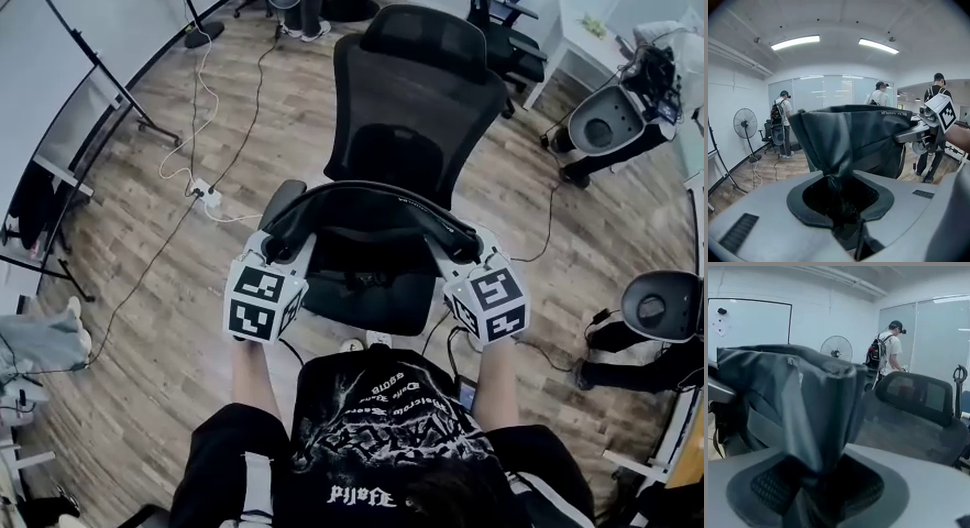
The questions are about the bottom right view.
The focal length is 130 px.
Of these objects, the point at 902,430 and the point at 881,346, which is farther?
the point at 881,346

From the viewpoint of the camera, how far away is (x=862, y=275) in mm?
2612

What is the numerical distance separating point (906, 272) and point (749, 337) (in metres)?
3.789

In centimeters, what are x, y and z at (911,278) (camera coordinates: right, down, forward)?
(185.2, -265.2, 218.6)

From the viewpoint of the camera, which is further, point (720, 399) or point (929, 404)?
point (929, 404)

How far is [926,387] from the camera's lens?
0.553 m

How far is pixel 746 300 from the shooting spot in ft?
3.942

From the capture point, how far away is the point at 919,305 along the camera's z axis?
224.8cm

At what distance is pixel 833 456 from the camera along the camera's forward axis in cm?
8.8

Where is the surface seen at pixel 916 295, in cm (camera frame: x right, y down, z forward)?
(185.0, -214.5, 224.9)

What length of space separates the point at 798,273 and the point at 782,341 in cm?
205.7

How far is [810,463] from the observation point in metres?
0.085

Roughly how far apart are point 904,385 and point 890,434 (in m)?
0.239

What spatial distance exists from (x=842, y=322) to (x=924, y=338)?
6.450 ft

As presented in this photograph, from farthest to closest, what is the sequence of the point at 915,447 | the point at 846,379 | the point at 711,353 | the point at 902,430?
the point at 711,353
the point at 902,430
the point at 915,447
the point at 846,379

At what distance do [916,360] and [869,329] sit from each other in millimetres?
1682

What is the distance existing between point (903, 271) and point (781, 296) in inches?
121.94

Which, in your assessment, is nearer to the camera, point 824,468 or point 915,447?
point 824,468

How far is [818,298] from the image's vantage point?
8.297 feet

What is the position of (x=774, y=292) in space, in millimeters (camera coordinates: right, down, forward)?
(-1330, -2209, 2015)

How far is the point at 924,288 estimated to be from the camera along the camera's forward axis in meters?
2.033

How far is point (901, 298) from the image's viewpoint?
257.1 centimetres

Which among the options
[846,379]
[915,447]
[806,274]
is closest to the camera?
[846,379]
